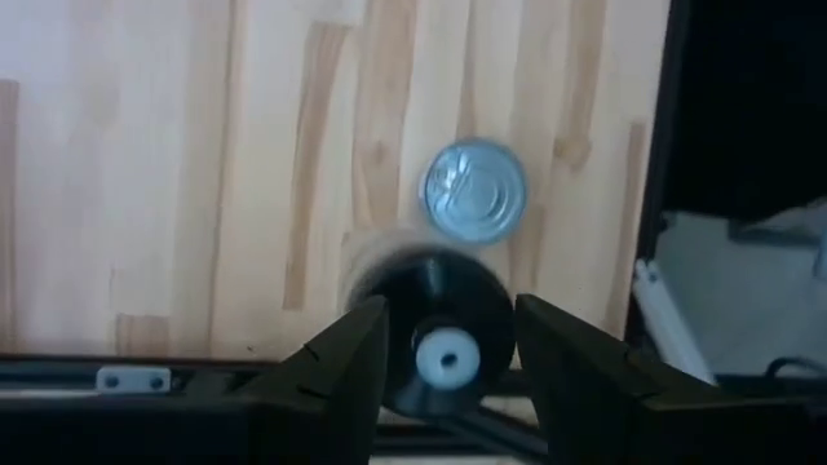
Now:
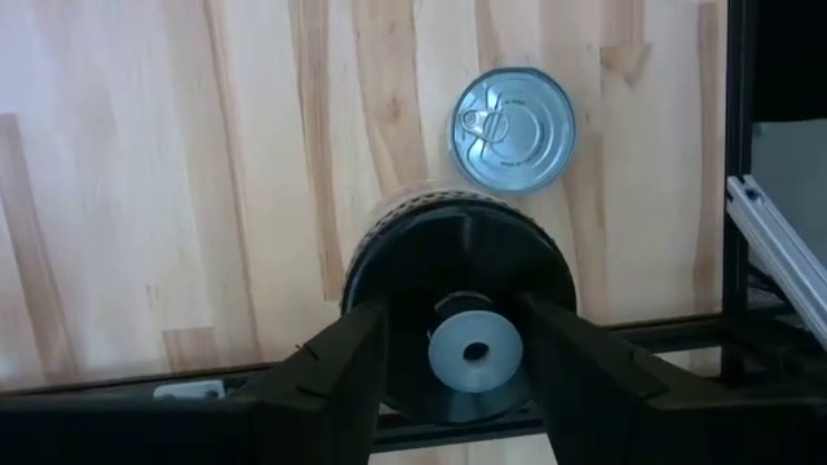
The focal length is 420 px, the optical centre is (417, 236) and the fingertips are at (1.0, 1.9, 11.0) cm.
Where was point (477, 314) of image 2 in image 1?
[452, 330]
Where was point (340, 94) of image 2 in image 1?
[334, 131]
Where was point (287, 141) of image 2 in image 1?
[279, 160]
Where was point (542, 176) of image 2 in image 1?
[493, 234]
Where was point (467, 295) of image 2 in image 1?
[442, 318]
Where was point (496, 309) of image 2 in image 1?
[465, 328]
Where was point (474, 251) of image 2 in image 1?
[447, 290]
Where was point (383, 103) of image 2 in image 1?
[370, 147]
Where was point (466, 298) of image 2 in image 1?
[442, 320]
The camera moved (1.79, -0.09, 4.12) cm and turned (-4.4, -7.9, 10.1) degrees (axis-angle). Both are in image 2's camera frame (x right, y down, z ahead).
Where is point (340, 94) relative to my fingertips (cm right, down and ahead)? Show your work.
Same point in image 1: (334, 131)
Lens distortion: small
Without the rotation = (334, 131) rotated by (4.4, 7.9, -10.1) degrees = (372, 110)
Shift in x = 372 - 340 = 32 px
Pixels from centre = 372 - 417 = -45 px
Depth = (focal length * move right - pixels from centre * move ahead) / shift = (420 * 1.79 - (-45) * 4.12) / 32 = (751.8 - (-185.4)) / 32 = 937.2 / 32 = 29.3 cm
Right of the camera = (x - centre x) * depth / focal length = (340 - 417) * 29.3 / 420 = -5.4 cm
Down from the camera = (y - centre y) * depth / focal length = (94 - 236) * 29.3 / 420 = -9.9 cm
From the fingertips = (right, down, depth) - fingertips = (-5.4, -9.9, 29.3) - (1.0, 1.9, 11.0) = (-6.4, -11.8, 18.3) cm
If I closed now, would that point be between the fingertips? no
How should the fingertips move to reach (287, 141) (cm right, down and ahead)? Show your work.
Same point in image 1: (279, 160)
Lens distortion: small
Without the rotation = (279, 160) rotated by (4.4, 7.9, -10.1) degrees = (325, 150)
Shift in x = 325 - 287 = 38 px
Pixels from centre = 325 - 417 = -92 px
Depth = (focal length * move right - pixels from centre * move ahead) / shift = (420 * 1.79 - (-92) * 4.12) / 38 = (751.8 - (-379.04)) / 38 = 1130.84 / 38 = 29.8 cm
Right of the camera = (x - centre x) * depth / focal length = (287 - 417) * 29.8 / 420 = -9.2 cm
Down from the camera = (y - centre y) * depth / focal length = (141 - 236) * 29.8 / 420 = -6.7 cm
From the fingertips = (right, down, depth) - fingertips = (-9.2, -6.7, 29.8) - (1.0, 1.9, 11.0) = (-10.2, -8.6, 18.8) cm
If I closed now, would that point be between the fingertips? no
